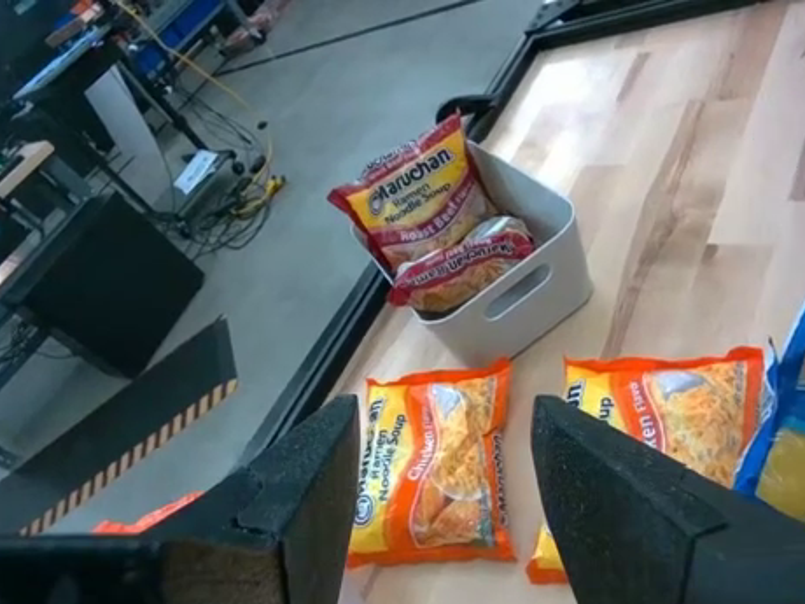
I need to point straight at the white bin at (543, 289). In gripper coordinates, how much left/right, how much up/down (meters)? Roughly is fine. right 0.10 meters, then down 0.06 meters
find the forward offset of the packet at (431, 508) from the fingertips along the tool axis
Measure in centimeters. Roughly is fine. 20 centimeters
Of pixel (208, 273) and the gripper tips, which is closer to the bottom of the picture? the gripper tips
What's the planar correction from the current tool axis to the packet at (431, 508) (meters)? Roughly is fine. right 0.01 meters, then down 0.18 meters
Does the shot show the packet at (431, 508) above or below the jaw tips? below
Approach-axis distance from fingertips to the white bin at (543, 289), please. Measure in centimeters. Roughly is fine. 30 centimeters
